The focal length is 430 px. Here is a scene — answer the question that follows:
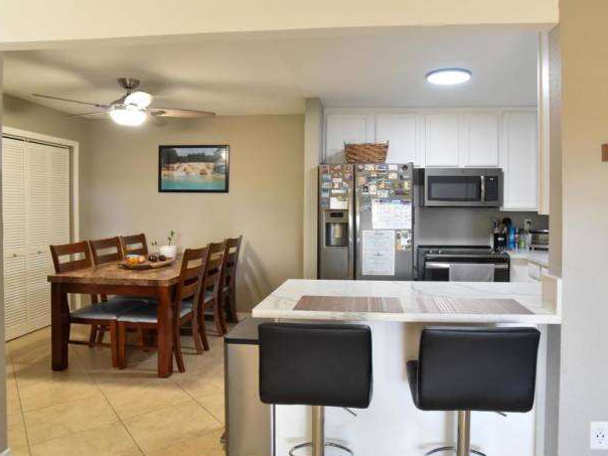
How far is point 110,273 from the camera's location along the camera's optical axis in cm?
340

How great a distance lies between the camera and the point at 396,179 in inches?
146

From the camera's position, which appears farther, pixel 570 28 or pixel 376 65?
pixel 376 65

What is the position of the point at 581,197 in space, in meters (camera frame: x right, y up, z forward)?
(1.13, 0.12, 1.73)

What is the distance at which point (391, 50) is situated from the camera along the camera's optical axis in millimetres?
2745

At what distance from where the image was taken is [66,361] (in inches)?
137

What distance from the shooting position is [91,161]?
5.02 metres

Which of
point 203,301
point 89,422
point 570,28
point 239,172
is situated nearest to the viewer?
point 570,28

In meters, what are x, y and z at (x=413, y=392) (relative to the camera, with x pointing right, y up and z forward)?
(0.44, -0.66, 1.72)

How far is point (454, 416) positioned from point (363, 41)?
213cm

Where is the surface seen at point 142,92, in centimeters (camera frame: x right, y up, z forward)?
(-136, 115, 362)

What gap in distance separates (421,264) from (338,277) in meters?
0.78

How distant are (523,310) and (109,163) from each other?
464 centimetres

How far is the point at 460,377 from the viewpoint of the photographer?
160cm

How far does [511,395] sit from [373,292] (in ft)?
2.70

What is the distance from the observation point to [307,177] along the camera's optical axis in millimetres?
3922

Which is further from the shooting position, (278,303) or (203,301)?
(203,301)

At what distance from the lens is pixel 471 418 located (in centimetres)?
200

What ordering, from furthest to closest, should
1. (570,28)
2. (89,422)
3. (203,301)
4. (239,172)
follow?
(239,172), (203,301), (89,422), (570,28)

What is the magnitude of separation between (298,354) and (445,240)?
125 inches

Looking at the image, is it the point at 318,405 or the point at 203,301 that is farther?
the point at 203,301

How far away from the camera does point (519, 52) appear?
276 centimetres

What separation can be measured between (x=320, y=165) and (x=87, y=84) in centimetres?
210
